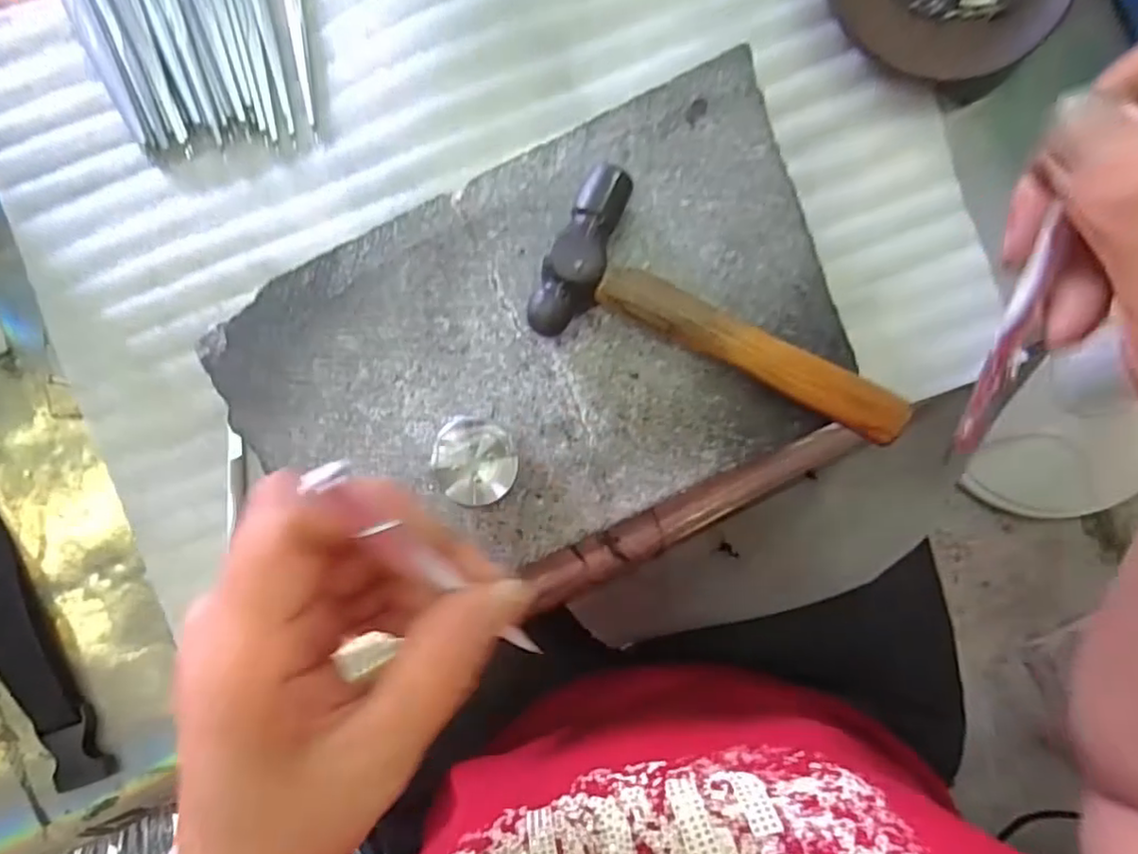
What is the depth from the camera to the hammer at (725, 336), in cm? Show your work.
Edges: (582, 184), (896, 440)
True size parallel to the image plane ≈ 15.8 cm
Size in the image = √((896 - 582)² + (440 - 184)²) = 405 px
Focal length ≈ 630 px
Distance = focal length × true size / size in the image = 630 × 15.8 / 405 = 24.6 cm
